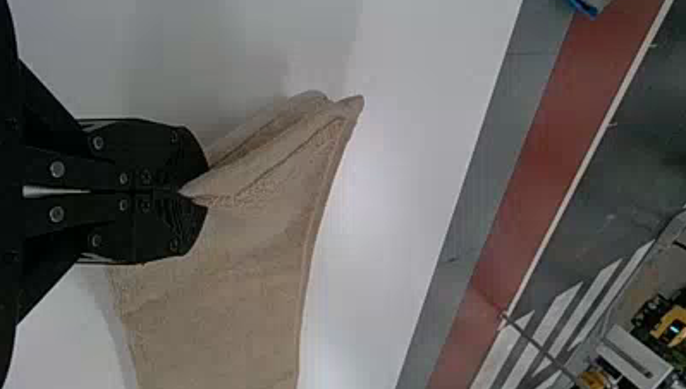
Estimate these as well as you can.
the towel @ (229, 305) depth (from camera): 0.339 metres
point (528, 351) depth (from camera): 4.589 metres
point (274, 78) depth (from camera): 0.267 metres
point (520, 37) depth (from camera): 1.606 metres
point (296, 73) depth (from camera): 0.274 metres
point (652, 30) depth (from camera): 2.209 metres
